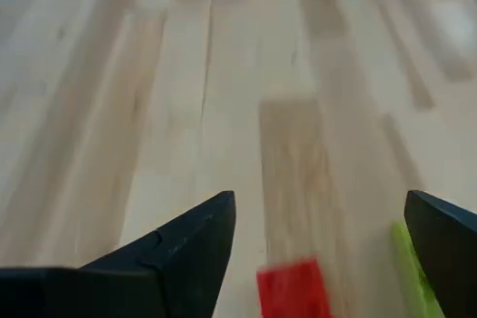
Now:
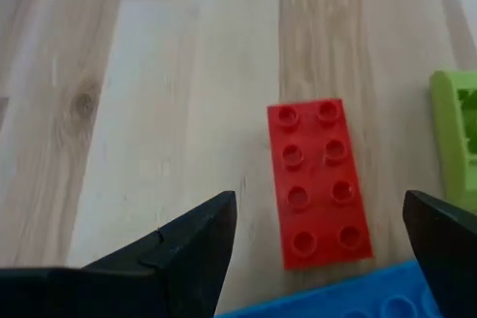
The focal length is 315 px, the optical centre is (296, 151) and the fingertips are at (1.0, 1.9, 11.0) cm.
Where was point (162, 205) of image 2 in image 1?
out of view
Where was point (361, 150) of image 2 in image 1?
[338, 297]
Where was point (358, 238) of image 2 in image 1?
out of view
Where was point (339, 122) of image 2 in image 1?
[316, 278]
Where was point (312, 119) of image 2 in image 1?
[293, 279]
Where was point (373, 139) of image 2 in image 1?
[348, 286]
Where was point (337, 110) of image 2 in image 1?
[313, 268]
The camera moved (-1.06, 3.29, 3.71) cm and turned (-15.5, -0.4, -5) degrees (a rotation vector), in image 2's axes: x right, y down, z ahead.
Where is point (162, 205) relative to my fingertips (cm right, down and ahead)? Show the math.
In image 1: out of view, so can't triangulate
Depth ≈ 13.6 cm
Right of the camera = (x − centre x) × depth ÷ focal length = (162 − 296) × 13.6 ÷ 315 = -5.8 cm
Down from the camera = (y − centre y) × depth ÷ focal length = (205 − 151) × 13.6 ÷ 315 = 2.3 cm
Offset = (right, down, depth) − fingertips = (-5.8, 2.3, 13.6) − (1.0, 1.9, 11.0) = (-6.8, 0.4, 2.6) cm
Would closing now pinch that exact spot? no
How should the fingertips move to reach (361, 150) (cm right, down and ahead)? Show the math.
In image 1: (338, 297)
Lens distortion: small
Corrected for the turn = (338, 297) rotated by (15.5, 0.4, 5) degrees = (328, 206)
Shift in y = 206 − 150 = 56 px
Pixels from centre = 206 − 151 = 55 px
Depth = (focal length × move down − pixels from centre × move ahead) ÷ shift = (315 × 3.29 − 55 × 3.71) ÷ 56 = (1036.35 − 204.05) ÷ 56 = 832.3 ÷ 56 = 14.9 cm
Right of the camera = (x − centre x) × depth ÷ focal length = (361 − 296) × 14.9 ÷ 315 = 3.1 cm
Down from the camera = (y − centre y) × depth ÷ focal length = (150 − 151) × 14.9 ÷ 315 = 0.0 cm
Offset = (right, down, depth) − fingertips = (3.1, 0.0, 14.9) − (1.0, 1.9, 11.0) = (2.1, -1.9, 3.9) cm
Would closing now pinch that exact spot? no
